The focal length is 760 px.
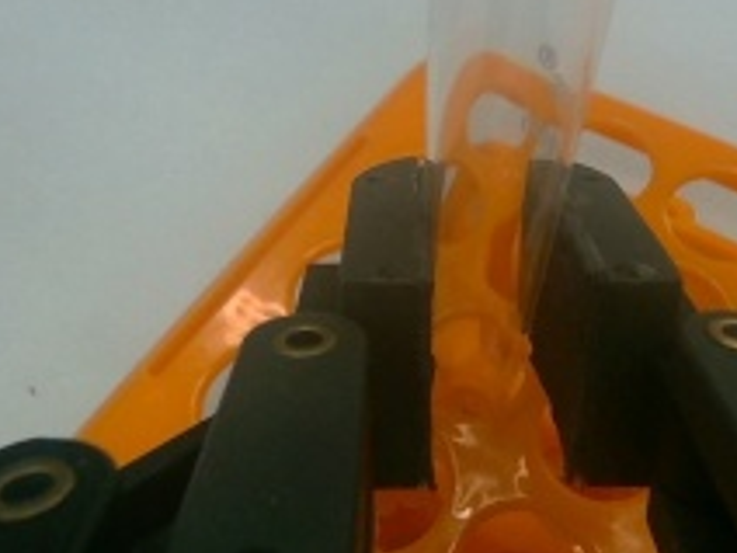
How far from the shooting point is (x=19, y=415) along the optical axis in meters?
0.172

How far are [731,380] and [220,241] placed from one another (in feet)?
0.473

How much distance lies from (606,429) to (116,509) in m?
0.049

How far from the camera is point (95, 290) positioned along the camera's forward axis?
0.616ft

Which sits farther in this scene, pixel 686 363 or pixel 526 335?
pixel 526 335

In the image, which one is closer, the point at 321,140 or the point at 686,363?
the point at 686,363

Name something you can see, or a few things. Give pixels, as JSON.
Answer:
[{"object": "clear glass test tube", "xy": [530, 39]}]

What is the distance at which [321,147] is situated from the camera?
203 millimetres

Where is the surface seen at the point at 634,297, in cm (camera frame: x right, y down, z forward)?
(2.6, 0.2, 7.4)

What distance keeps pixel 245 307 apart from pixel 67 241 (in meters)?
0.093

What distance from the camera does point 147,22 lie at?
9.39 inches

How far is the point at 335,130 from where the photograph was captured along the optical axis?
206mm

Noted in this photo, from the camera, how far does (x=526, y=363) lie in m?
0.094

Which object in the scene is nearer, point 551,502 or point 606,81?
point 551,502

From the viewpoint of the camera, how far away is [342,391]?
0.068m

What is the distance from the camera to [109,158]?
0.689ft

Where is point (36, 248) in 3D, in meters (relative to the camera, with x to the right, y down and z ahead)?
(-0.083, -0.007, 0.196)
